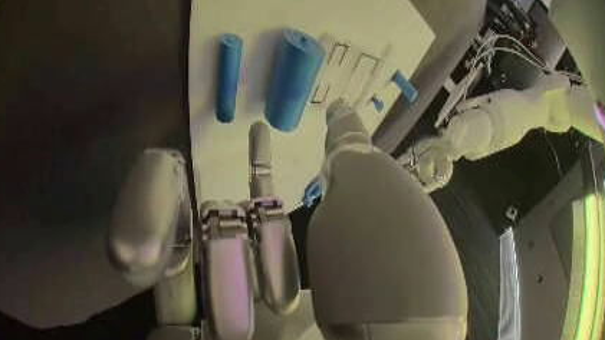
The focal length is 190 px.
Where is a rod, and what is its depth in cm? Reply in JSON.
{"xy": [230, 76], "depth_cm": 10.9}
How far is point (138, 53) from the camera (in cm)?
7.6
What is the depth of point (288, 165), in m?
0.28
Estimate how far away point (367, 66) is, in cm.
18.5
